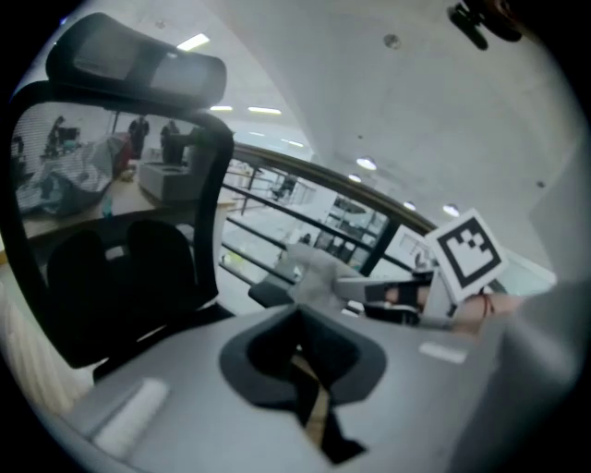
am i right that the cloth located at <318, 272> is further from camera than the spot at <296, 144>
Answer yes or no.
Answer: No.
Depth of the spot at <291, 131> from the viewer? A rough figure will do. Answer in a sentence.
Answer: The estimated depth of the spot at <291, 131> from the camera is 4.0 meters.
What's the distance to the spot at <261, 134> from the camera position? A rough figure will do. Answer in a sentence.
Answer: Measured from the camera, the spot at <261, 134> is 4.2 meters away.
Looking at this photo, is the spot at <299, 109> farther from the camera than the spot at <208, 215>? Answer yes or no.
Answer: Yes.
